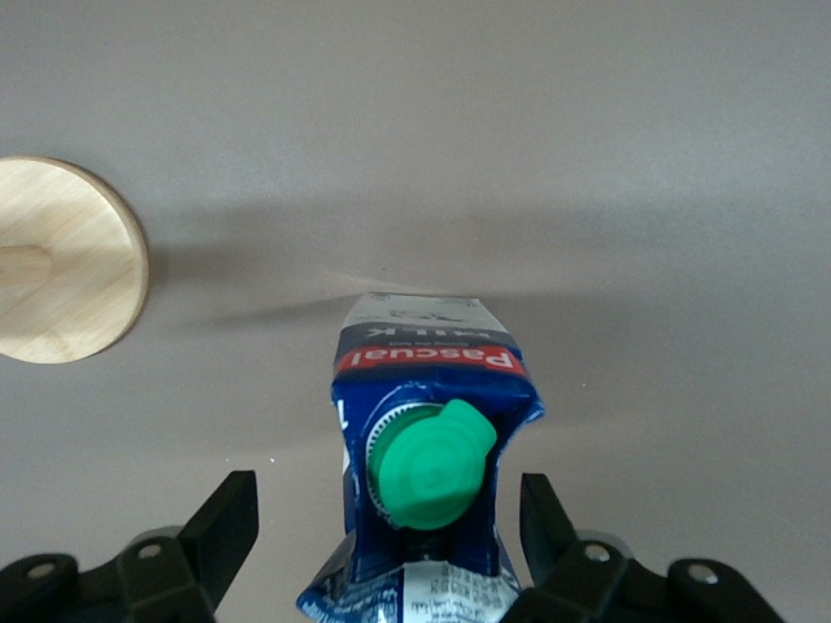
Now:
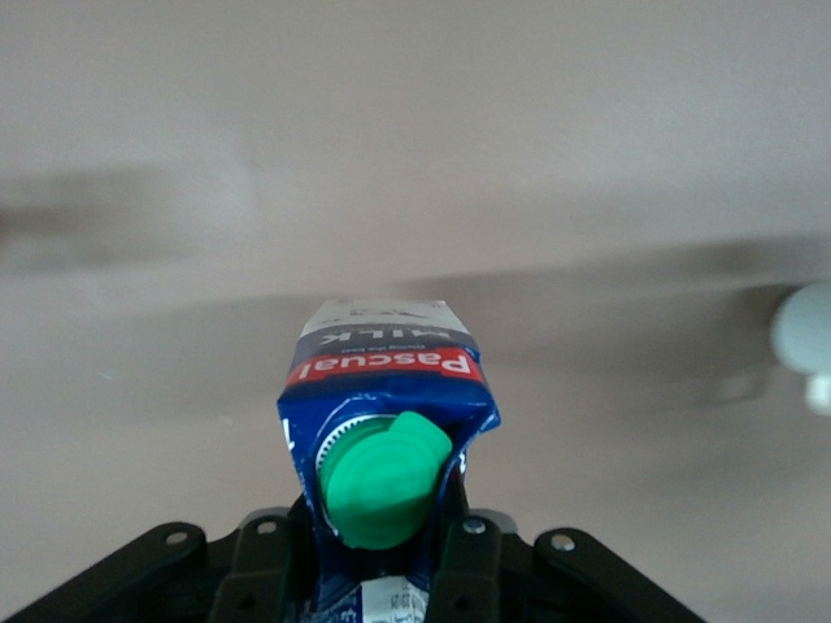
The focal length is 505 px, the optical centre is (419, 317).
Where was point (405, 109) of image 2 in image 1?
[689, 131]
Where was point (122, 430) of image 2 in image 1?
[289, 528]
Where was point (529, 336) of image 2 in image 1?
[810, 417]
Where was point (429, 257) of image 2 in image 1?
[698, 317]
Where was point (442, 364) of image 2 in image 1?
moved
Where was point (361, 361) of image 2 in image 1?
moved
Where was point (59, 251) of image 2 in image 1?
[233, 301]
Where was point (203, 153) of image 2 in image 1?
[429, 181]
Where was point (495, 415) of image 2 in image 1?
moved
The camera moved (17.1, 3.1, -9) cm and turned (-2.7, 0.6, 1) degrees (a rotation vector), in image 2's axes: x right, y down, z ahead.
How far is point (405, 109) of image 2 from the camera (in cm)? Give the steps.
Same point in image 1: (689, 131)
Lens distortion: small
Corrected for the turn = (689, 131) rotated by (2.7, -0.6, -1) degrees = (684, 100)
Parallax in x = 684 − 405 = 279 px
Pixels from centre = 684 − 419 = 265 px
Depth = (focal length × move right − pixels from centre × move ahead) / parallax = (505 × 17.1 − 265 × (-9)) / 279 = (8635.5 − (-2385)) / 279 = 11020.5 / 279 = 39.5 cm
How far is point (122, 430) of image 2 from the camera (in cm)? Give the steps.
Same point in image 1: (289, 528)
Lens distortion: small
Corrected for the turn = (289, 528) rotated by (2.7, -0.6, -1) degrees = (289, 503)
Parallax in x = 289 − 122 = 167 px
Pixels from centre = 289 − 419 = -130 px
Depth = (focal length × move right − pixels from centre × move ahead) / parallax = (505 × 17.1 − (-130) × (-9)) / 167 = (8635.5 − 1170) / 167 = 7465.5 / 167 = 44.7 cm
